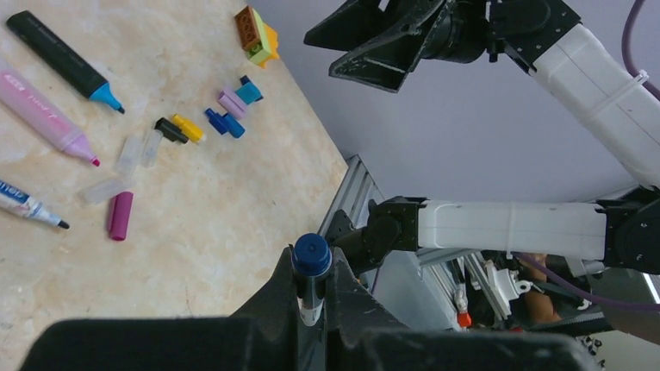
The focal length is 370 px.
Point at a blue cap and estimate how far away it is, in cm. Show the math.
Position in the image: (310, 254)
Edge pixels: (306, 276), (318, 235)
Size in the image = sqrt((318 - 306)^2 + (276 - 235)^2) = 43 px
Actual size ≈ 1.3 cm
Distance from the camera = focal length * actual size / size in the image = 370 * 1.3 / 43 = 11.2 cm
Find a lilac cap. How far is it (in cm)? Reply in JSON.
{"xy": [117, 222], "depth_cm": 29.4}
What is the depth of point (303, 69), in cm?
73.9
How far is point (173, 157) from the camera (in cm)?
37.9
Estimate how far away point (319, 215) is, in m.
0.583
